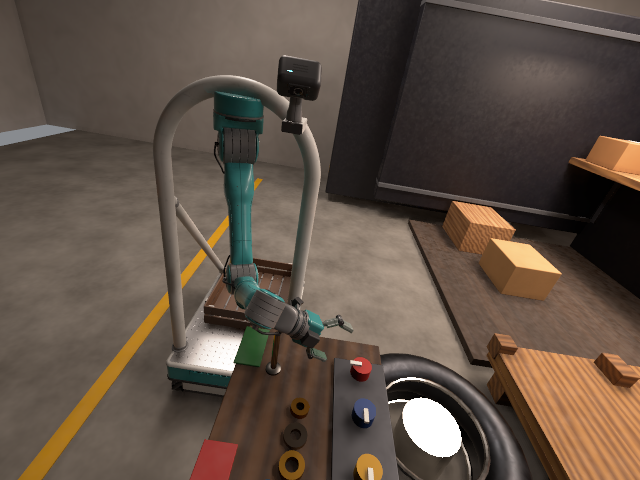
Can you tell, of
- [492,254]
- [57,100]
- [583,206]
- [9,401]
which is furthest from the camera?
[57,100]

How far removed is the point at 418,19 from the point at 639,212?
2.974 m

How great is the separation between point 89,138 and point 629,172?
22.849 feet

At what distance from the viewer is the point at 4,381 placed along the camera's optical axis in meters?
1.461

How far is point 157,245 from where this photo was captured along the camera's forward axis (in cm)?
262.3

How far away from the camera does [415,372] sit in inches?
64.97

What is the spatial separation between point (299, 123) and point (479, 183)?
3332 mm

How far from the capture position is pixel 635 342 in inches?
94.22

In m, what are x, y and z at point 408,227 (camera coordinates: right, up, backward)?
(1.096, 0.155, -3.788)

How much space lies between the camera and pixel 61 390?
1.466m

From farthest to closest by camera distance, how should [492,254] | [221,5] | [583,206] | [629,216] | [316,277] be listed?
1. [221,5]
2. [583,206]
3. [629,216]
4. [492,254]
5. [316,277]

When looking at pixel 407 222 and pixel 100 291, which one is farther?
pixel 407 222

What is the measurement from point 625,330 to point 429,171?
2226 mm

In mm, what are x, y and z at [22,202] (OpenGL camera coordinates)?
(-2806, 354, -2885)

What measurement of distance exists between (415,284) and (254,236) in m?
1.582

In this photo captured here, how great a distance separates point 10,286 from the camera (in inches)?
77.75

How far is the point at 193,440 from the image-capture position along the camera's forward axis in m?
1.368

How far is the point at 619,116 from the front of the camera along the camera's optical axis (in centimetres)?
315.2

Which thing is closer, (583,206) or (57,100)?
(583,206)

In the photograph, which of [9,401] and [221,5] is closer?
[9,401]

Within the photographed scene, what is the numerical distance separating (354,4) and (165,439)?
5061 mm

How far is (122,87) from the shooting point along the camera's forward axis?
481.1cm

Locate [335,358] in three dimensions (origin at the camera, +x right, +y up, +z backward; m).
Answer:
(0.043, -0.330, -0.852)
